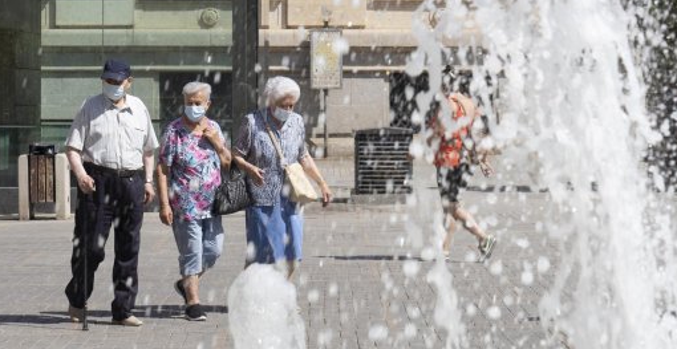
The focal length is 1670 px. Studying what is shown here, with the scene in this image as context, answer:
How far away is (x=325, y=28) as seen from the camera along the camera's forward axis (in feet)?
115

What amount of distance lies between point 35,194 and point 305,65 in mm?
15312

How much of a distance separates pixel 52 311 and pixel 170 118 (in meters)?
11.0

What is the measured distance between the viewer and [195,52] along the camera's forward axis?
22211 mm

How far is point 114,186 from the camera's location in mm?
10796

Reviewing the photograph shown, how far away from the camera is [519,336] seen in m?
9.65

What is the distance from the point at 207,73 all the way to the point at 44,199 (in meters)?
2.95

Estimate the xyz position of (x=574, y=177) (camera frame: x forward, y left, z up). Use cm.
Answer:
(833, -117, -1)

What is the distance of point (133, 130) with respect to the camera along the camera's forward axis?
35.7 ft

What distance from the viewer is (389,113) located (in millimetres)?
35952

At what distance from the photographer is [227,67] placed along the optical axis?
72.2 ft

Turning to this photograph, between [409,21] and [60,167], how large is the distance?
57.7 ft

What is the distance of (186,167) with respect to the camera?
11.1m

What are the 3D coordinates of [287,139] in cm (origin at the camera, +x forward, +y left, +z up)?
(1107, 34, 23)

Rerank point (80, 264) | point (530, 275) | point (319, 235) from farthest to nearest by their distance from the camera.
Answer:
point (319, 235) → point (530, 275) → point (80, 264)

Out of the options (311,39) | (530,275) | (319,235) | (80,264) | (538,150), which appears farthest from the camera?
(311,39)

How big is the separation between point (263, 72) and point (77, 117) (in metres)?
24.5

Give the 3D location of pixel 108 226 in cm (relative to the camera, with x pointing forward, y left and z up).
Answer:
(1083, 150, -34)

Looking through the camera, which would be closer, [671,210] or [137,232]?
[137,232]

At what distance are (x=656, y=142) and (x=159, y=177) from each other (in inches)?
759

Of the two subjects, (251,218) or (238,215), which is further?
(238,215)

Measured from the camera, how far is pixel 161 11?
21924 mm

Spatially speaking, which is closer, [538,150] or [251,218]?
[538,150]
